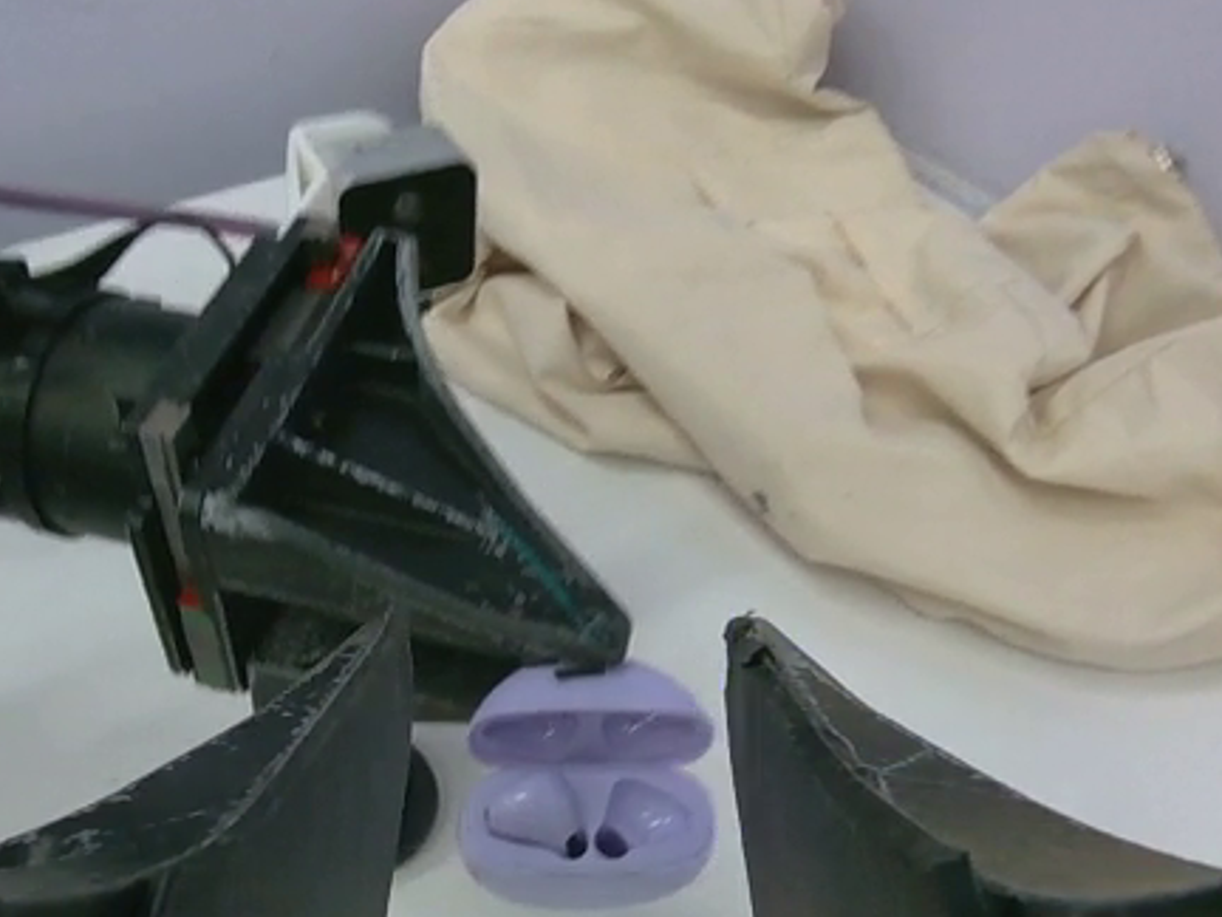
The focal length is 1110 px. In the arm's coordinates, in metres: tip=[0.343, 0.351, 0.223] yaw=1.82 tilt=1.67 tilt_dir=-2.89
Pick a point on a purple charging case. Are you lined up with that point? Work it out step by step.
Purple charging case: pixel (586, 819)
Where the gripper would land if it went straight down: (553, 873)
Offset right in the image ≈ 0.005 m
Offset up in the image ≈ 0.009 m
Image right, in the arm's axes = (cos(yaw), sin(yaw)) = (cos(1.82), sin(1.82)) = (-0.247, 0.969)
Image up, in the arm's axes = (-sin(yaw), cos(yaw)) = (-0.969, -0.247)
Move = offset right × image right + offset up × image up = 0.005 × (-0.247, 0.969) + 0.009 × (-0.969, -0.247) = (-0.010, 0.003) m
Target = tip + move = (0.343, 0.351) + (-0.010, 0.003) = (0.333, 0.354) m
Distance to move = √((-0.010)² + 0.003²) = 0.010 m
Lined up (within 0.02 m)? 0.010 < 0.02, so yes
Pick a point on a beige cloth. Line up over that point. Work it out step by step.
Beige cloth: pixel (1031, 417)
Where the gripper would land if it went straight down: (553, 873)
Offset right in the image ≈ 0.189 m
Offset up in the image ≈ 0.239 m
Image right, in the arm's axes = (cos(yaw), sin(yaw)) = (cos(1.82), sin(1.82)) = (-0.247, 0.969)
Image up, in the arm's axes = (-sin(yaw), cos(yaw)) = (-0.969, -0.247)
Move = offset right × image right + offset up × image up = 0.189 × (-0.247, 0.969) + 0.239 × (-0.969, -0.247) = (-0.278, 0.124) m
Target = tip + move = (0.343, 0.351) + (-0.278, 0.124) = (0.065, 0.475) m
Distance to move = √((-0.278)² + 0.124²) = 0.304 m
Already lined up (within 0.02 m)? 0.304 ≥ 0.02, so no
